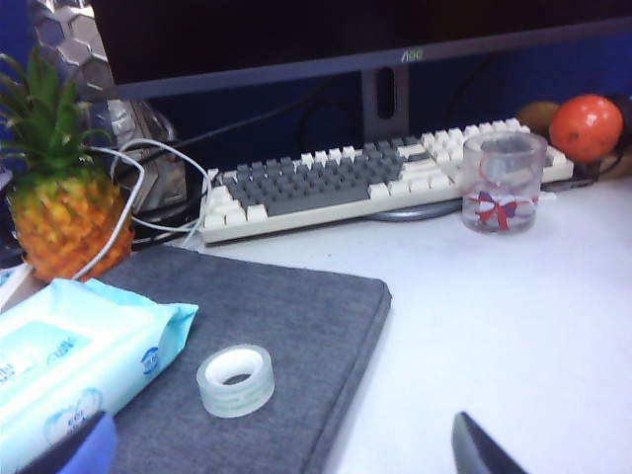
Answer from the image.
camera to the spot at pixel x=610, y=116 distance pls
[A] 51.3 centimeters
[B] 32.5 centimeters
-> [A] 51.3 centimeters
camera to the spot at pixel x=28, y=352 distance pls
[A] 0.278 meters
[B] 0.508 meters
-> [A] 0.278 meters
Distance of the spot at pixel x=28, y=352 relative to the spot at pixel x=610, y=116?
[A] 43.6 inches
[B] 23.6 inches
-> [B] 23.6 inches
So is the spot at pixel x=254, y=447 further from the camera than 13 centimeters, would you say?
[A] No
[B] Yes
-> [B] Yes
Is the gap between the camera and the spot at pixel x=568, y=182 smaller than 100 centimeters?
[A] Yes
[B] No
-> [A] Yes
